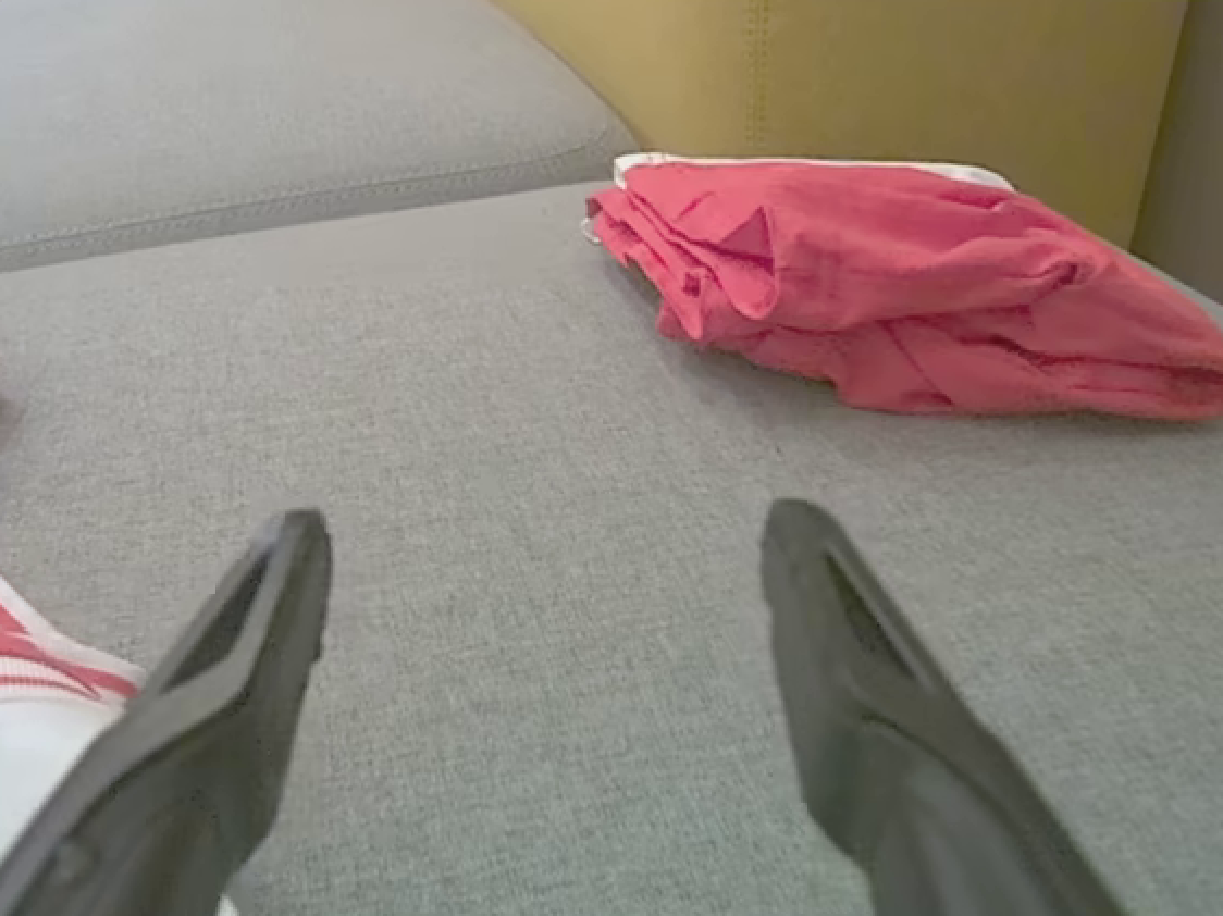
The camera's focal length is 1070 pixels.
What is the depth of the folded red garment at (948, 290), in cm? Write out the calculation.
Real size: about 14.7 cm
Endpoints: (646, 278), (1189, 301)
Size in the image = sqrt((1189 - 646)^2 + (301 - 278)^2) = 543 px
Depth = focal length * real size / size in the image = 1070 * 14.7 / 543 = 29.0 cm
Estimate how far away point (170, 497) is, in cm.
28.0
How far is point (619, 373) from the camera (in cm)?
32.1
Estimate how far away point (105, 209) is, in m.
0.615
